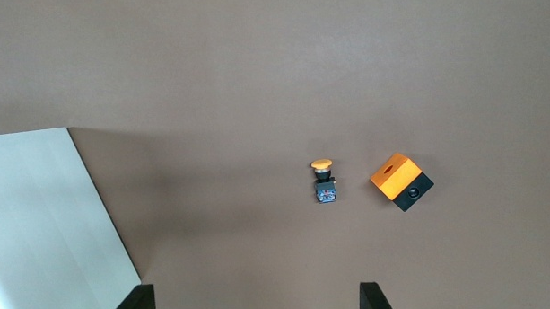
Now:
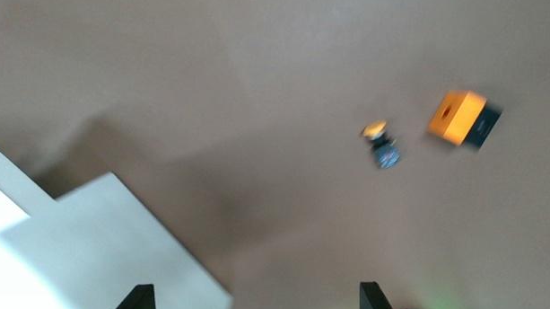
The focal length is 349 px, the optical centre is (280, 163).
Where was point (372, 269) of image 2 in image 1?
[283, 295]
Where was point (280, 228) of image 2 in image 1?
[209, 230]
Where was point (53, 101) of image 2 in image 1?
[30, 42]
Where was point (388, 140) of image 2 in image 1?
[332, 179]
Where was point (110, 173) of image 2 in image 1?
[63, 128]
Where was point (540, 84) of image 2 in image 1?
[476, 171]
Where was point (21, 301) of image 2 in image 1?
out of view
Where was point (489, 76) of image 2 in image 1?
[435, 150]
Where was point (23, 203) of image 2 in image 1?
out of view
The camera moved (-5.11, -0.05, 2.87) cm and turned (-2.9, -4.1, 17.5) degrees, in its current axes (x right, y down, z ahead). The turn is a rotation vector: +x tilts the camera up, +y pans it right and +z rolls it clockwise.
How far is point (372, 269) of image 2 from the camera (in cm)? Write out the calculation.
Same point in image 1: (283, 295)
Lens distortion: small
Without the rotation = (283, 295) rotated by (2.9, 4.1, -17.5) degrees = (344, 266)
Parallax in x = 344 − 372 = -28 px
Pixels from centre = 344 − 280 = 64 px
Depth = (focal length × move right − pixels from centre × move ahead) ÷ parallax = (349 × (-5.11) − 64 × 2.87) ÷ (-28) = (-1783.39 − 183.68) ÷ (-28) = -1967.07 ÷ (-28) = 70.3 cm
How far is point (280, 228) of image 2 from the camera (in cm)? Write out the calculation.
Same point in image 1: (209, 230)
Lens distortion: small
Without the rotation = (209, 230) rotated by (2.9, 4.1, -17.5) degrees = (255, 226)
Parallax in x = 255 − 280 = -25 px
Pixels from centre = 255 − 280 = -25 px
Depth = (focal length × move right − pixels from centre × move ahead) ÷ parallax = (349 × (-5.11) − (-25) × 2.87) ÷ (-25) = (-1783.39 − (-71.75)) ÷ (-25) = -1711.64 ÷ (-25) = 68.5 cm
